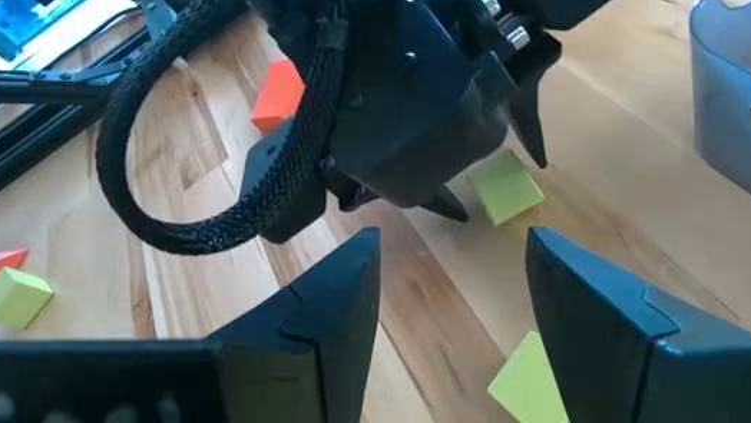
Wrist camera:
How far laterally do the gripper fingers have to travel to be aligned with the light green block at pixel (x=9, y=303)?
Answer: Left: 0.310 m
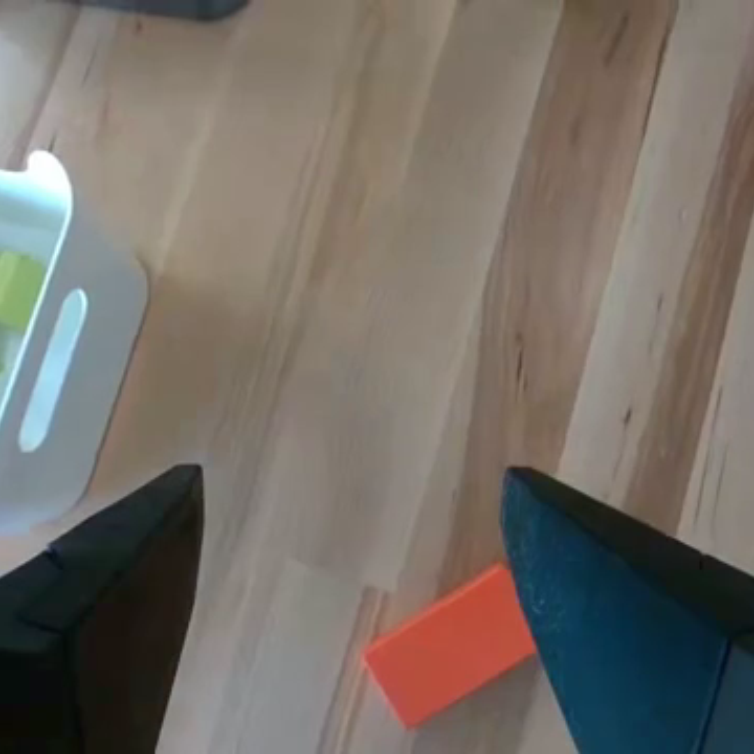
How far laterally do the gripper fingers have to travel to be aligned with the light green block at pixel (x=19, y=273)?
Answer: Left: 0.122 m
